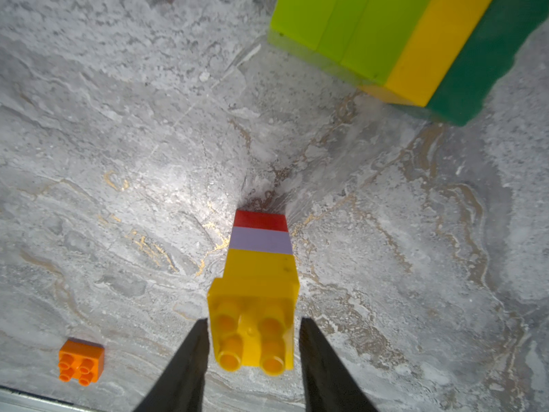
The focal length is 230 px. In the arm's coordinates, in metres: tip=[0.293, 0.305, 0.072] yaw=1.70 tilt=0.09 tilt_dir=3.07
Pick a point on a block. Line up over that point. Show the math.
Block: pixel (400, 46)
Going straight down, the gripper lands at: (258, 332)
Error right in the picture ≈ 0.050 m
Error up in the picture ≈ 0.101 m
Picture right, in the arm's axes = (cos(yaw), sin(yaw)) = (cos(1.70), sin(1.70)) = (-0.129, 0.992)
Picture up, in the arm's axes = (-sin(yaw), cos(yaw)) = (-0.992, -0.129)
Move = error right * picture right + error up * picture up = 0.050 * (-0.129, 0.992) + 0.101 * (-0.992, -0.129) = (-0.107, 0.037) m
Goal = tip + move = (0.293, 0.305) + (-0.107, 0.037) = (0.186, 0.342) m
Distance to move = sqrt((-0.107)^2 + 0.037^2) = 0.113 m
Already lined up (within 0.02 m)? 0.113 >= 0.02, so no
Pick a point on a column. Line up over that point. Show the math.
Column: pixel (260, 256)
Going straight down, the gripper lands at: (258, 332)
Error right in the picture ≈ 0.001 m
Error up in the picture ≈ 0.022 m
Picture right, in the arm's axes = (cos(yaw), sin(yaw)) = (cos(1.70), sin(1.70)) = (-0.129, 0.992)
Picture up, in the arm's axes = (-sin(yaw), cos(yaw)) = (-0.992, -0.129)
Move = error right * picture right + error up * picture up = 0.001 * (-0.129, 0.992) + 0.022 * (-0.992, -0.129) = (-0.022, -0.002) m
Goal = tip + move = (0.293, 0.305) + (-0.022, -0.002) = (0.271, 0.303) m
Distance to move = sqrt((-0.022)^2 + (-0.002)^2) = 0.022 m
Already lined up (within 0.02 m)? 0.022 >= 0.02, so no
